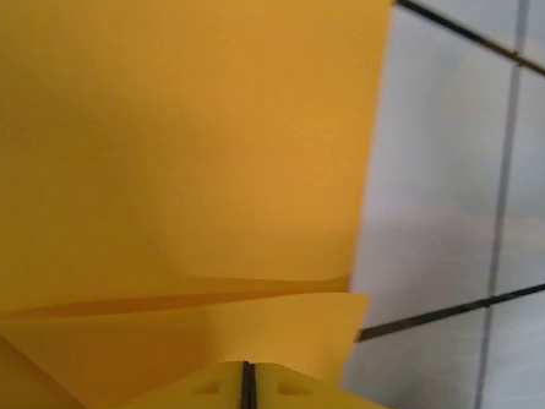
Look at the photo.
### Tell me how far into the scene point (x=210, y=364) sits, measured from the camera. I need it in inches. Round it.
4 inches.

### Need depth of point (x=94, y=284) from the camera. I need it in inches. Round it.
4 inches.

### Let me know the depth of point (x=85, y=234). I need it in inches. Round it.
3 inches.

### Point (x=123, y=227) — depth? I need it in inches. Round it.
4 inches.

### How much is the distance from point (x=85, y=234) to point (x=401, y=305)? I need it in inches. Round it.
4 inches.

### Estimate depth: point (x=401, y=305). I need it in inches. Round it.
6 inches.

